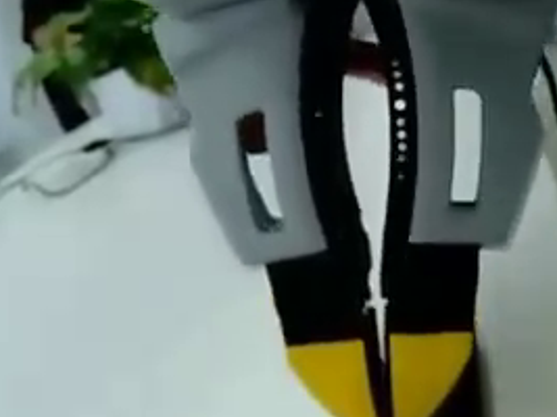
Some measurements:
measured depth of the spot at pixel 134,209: 43.1 centimeters.
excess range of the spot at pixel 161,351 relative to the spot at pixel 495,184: 14.1 centimeters.
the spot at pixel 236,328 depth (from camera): 23.5 centimeters.
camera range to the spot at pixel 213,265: 29.5 centimeters.
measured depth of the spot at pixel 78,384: 23.5 centimeters.
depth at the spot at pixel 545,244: 22.0 centimeters.
